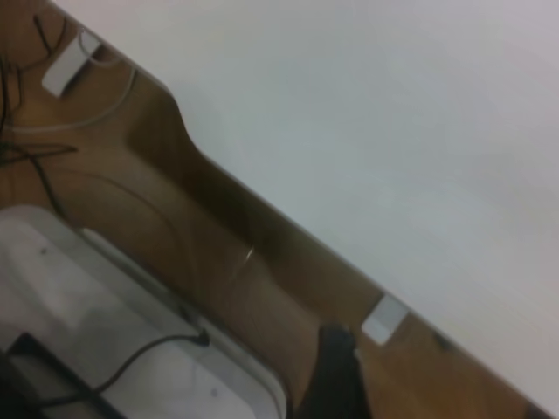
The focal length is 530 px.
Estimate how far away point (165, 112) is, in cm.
136.4
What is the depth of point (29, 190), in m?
1.370
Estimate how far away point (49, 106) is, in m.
1.406
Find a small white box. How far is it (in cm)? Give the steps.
Pixel: (65, 65)
Opposite edges: (60, 55), (80, 71)
Size in pixels = √((80 − 60)² + (71 − 55)²) = 26 px
True size ≈ 6.9 cm
Depth = focal length × true size ÷ size in pixels = 530 × 6.9 ÷ 26 = 140.7 cm
